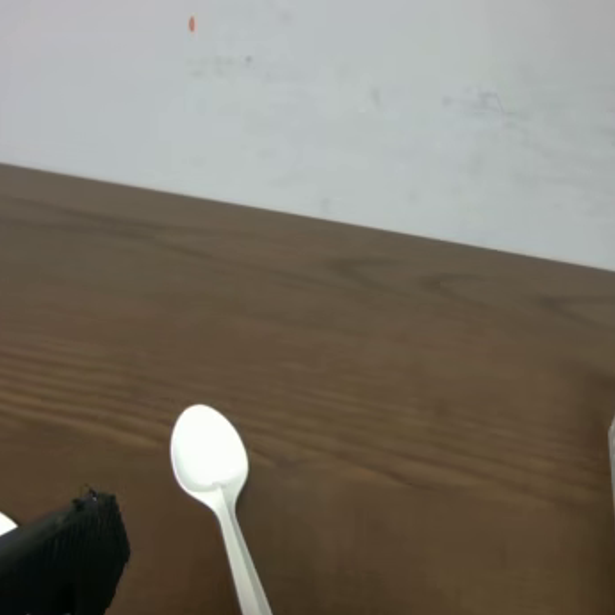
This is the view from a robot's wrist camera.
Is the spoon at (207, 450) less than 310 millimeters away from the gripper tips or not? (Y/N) Y
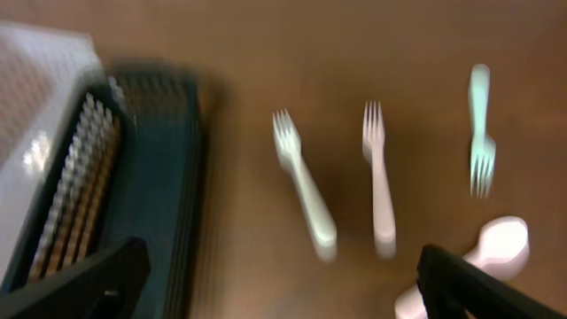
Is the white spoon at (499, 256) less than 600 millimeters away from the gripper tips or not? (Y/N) Y
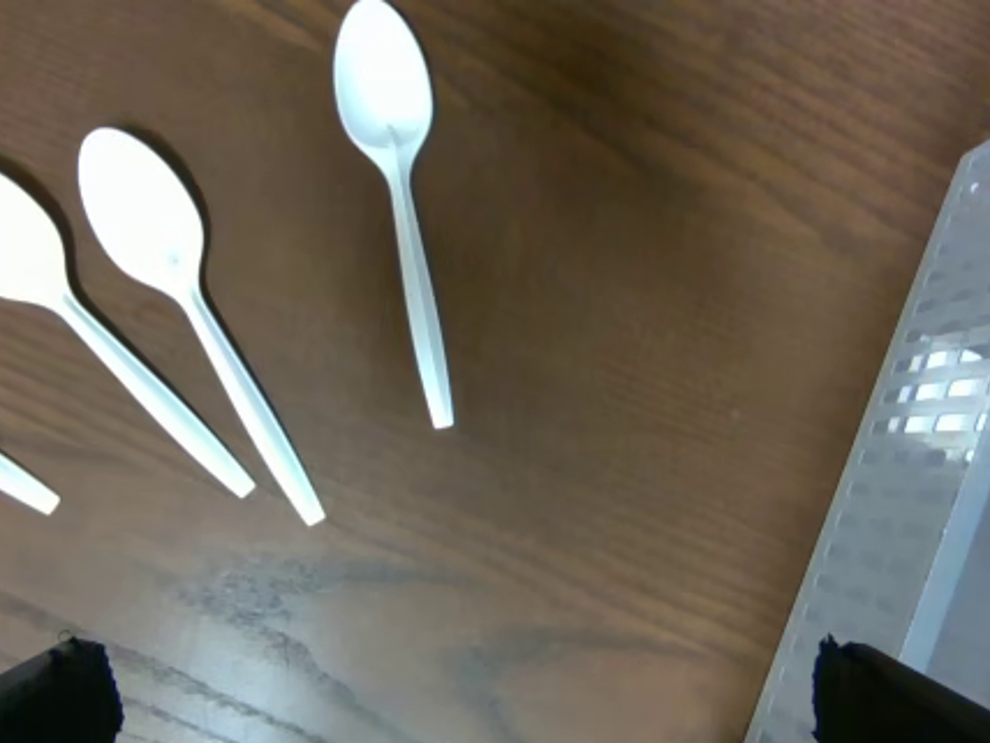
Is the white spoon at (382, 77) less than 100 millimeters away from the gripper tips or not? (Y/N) N
